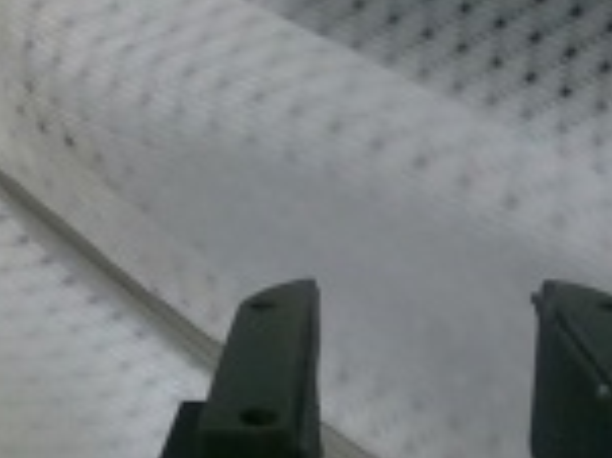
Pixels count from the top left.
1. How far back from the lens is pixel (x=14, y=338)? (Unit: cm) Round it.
17 cm.
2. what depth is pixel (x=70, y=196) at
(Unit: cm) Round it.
19 cm.
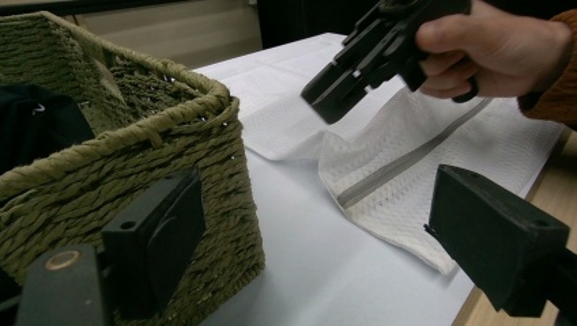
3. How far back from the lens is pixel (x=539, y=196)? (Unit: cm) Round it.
26 cm.
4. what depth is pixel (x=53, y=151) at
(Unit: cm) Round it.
21 cm.
